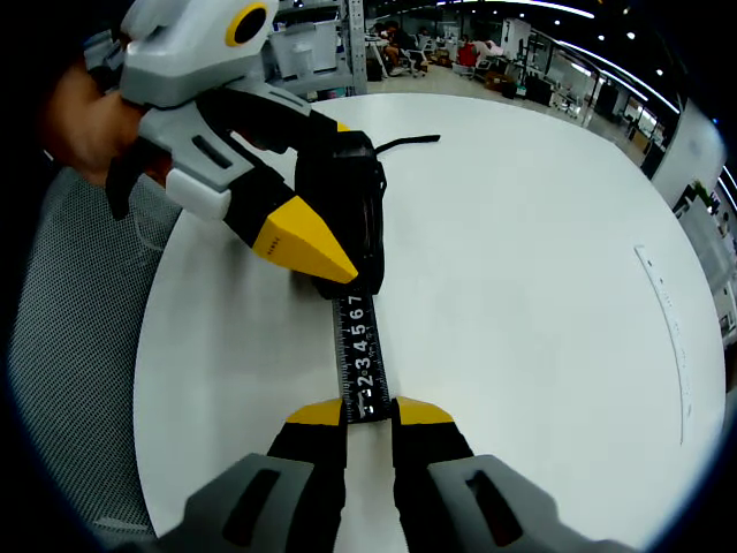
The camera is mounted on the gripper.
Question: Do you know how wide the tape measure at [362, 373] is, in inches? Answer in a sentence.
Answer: For the tape measure at [362, 373], the width is 0.9 in.

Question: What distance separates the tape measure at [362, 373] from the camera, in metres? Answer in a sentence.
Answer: Along the camera's viewing axis, the tape measure at [362, 373] is 0.119 m out.

